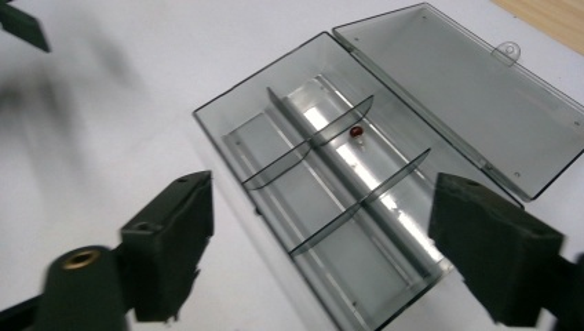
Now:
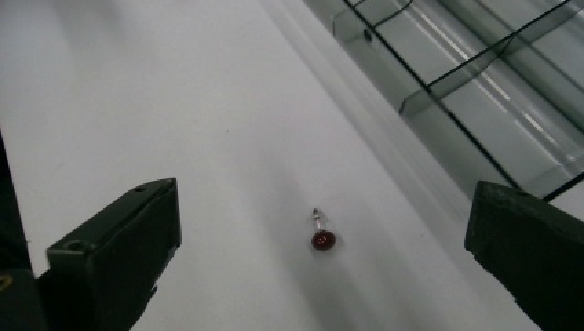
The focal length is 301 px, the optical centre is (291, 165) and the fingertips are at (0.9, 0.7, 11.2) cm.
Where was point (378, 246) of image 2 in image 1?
out of view
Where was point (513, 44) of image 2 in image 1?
[369, 199]
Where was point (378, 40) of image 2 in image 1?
[275, 193]
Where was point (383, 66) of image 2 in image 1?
[279, 214]
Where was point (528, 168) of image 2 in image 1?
[383, 293]
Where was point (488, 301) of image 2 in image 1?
out of view
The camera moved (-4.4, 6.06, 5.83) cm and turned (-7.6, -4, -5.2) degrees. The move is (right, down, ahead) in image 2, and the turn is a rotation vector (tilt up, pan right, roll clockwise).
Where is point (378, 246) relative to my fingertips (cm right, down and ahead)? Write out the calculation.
Same point in image 1: out of view, so can't triangulate
Estimated depth ≈ 14.0 cm
Right of the camera = (x - centre x) * depth / focal length = (378 - 291) * 14.0 / 301 = 4.0 cm
Down from the camera = (y - centre y) * depth / focal length = (246 - 165) * 14.0 / 301 = 3.8 cm
From the fingertips = (right, down, depth) - fingertips = (4.0, 3.8, 14.0) - (0.9, 0.7, 11.2) = (3.1, 3.1, 2.8) cm
Between the fingers? no
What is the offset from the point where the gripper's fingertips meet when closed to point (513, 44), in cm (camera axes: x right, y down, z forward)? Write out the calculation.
Same point in image 1: (369, 199)
Lens distortion: small
Without the rotation = (369, 199) rotated by (7.6, 4, 5.2) degrees = (390, 167)
Parallax in x = 390 - 513 = -123 px
Pixels from centre = 390 - 291 = 99 px
Depth = (focal length * move right - pixels from centre * move ahead) / parallax = (301 * (-4.4) - 99 * 5.83) / (-123) = (-1324.4 - 577.17) / (-123) = -1901.57 / (-123) = 15.5 cm
Right of the camera = (x - centre x) * depth / focal length = (513 - 291) * 15.5 / 301 = 11.4 cm
Down from the camera = (y - centre y) * depth / focal length = (44 - 165) * 15.5 / 301 = -6.2 cm
From the fingertips = (right, down, depth) - fingertips = (11.4, -6.2, 15.5) - (0.9, 0.7, 11.2) = (10.5, -6.9, 4.3) cm
Between the fingers? no
